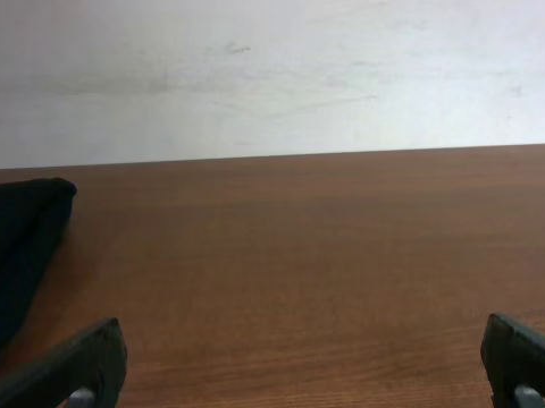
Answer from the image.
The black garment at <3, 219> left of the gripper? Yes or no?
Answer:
Yes.
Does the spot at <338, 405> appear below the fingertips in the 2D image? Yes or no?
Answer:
Yes.
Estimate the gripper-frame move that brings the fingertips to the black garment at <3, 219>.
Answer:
Left 27.0 cm; down 8.3 cm; forward 21.6 cm.
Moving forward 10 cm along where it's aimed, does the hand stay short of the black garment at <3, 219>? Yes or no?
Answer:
Yes.
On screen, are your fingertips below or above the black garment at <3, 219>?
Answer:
Below.
